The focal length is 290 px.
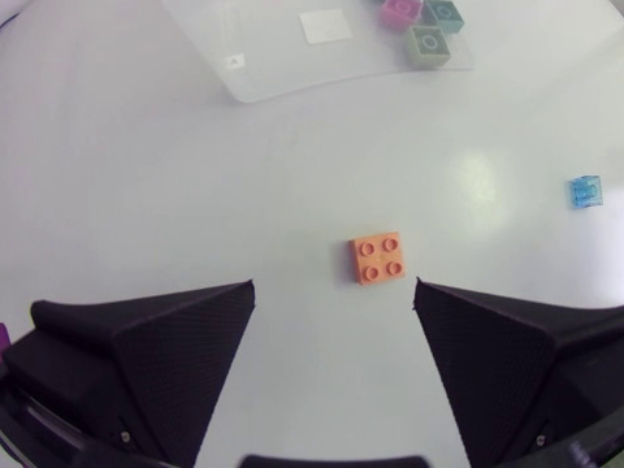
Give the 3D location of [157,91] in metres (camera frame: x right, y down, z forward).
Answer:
(-0.138, -0.121, 0.211)

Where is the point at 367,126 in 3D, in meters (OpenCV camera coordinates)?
(0.042, -0.082, 0.213)

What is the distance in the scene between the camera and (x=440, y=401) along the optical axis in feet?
0.676

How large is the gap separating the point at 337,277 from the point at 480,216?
0.127 m

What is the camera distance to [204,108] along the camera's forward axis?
211 millimetres

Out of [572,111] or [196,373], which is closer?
[196,373]

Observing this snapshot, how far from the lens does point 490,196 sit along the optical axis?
0.700ft

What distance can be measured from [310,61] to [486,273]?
0.229 metres

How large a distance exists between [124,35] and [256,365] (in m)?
0.345

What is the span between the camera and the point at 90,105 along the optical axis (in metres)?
0.210

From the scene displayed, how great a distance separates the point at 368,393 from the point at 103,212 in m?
0.263

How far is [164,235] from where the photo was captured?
0.208 metres

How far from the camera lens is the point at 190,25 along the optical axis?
214 millimetres

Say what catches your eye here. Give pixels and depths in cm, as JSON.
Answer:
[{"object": "worktop", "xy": [125, 169], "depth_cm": 20.9}, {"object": "orange brick", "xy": [377, 258], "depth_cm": 19.3}]

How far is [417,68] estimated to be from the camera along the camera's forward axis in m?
0.212

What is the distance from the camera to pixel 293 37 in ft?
0.697
